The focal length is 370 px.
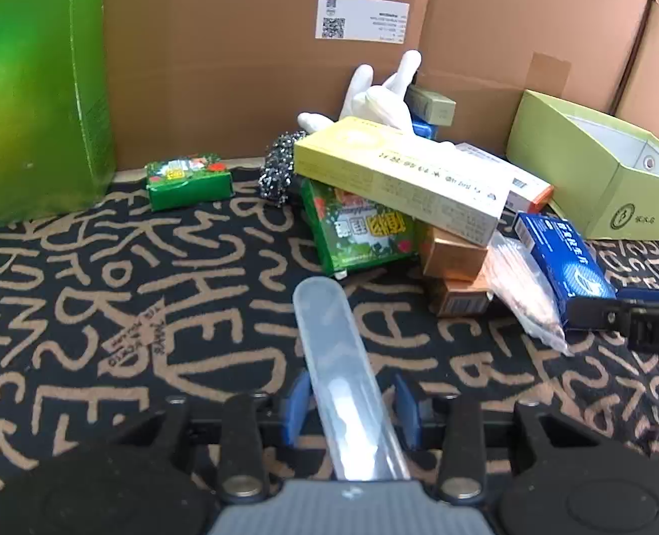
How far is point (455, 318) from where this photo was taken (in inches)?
8.24

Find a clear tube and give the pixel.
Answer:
(335,358)

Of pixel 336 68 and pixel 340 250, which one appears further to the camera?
pixel 336 68

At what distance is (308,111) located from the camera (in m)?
0.322

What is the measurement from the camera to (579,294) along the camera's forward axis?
0.204 m

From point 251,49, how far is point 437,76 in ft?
0.585

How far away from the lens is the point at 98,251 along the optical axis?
0.718ft

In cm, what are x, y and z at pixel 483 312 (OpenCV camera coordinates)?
(9.3, 2.6, 21.1)

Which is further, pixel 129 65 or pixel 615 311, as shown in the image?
pixel 129 65

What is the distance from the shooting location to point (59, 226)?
23.6 centimetres

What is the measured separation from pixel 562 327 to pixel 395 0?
0.957ft

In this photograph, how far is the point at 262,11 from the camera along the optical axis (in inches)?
9.73

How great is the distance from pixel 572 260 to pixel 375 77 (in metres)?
0.231

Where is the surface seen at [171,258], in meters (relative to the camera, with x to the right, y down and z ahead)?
(-0.100, -0.007, 0.222)

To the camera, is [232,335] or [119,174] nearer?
[232,335]

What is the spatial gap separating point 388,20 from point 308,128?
0.436 feet

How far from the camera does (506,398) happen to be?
0.170m

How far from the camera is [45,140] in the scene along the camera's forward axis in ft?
0.662
